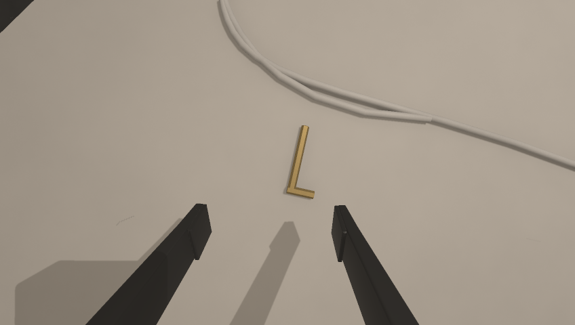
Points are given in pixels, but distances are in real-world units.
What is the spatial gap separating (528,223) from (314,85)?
0.660ft

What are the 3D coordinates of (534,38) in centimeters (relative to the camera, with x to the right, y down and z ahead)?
(20.3, -10.2, 17.6)

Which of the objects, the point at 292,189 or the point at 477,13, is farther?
the point at 477,13

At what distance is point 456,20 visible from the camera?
6.77 inches

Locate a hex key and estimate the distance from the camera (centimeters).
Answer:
[297, 167], 15.3 centimeters

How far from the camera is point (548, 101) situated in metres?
0.17

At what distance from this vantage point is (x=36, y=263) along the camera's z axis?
0.14 meters

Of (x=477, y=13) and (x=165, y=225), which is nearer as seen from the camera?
(x=165, y=225)

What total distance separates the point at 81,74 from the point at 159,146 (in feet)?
0.24

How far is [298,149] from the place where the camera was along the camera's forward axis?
0.15m

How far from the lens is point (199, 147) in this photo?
15.4cm

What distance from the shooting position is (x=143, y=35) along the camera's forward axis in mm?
154

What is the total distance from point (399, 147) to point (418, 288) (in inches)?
4.23

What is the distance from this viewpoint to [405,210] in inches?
6.42

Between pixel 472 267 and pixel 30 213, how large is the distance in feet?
1.05

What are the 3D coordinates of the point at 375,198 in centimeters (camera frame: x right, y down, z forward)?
(6.6, 2.7, 16.2)

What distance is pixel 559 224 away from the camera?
17.2 centimetres
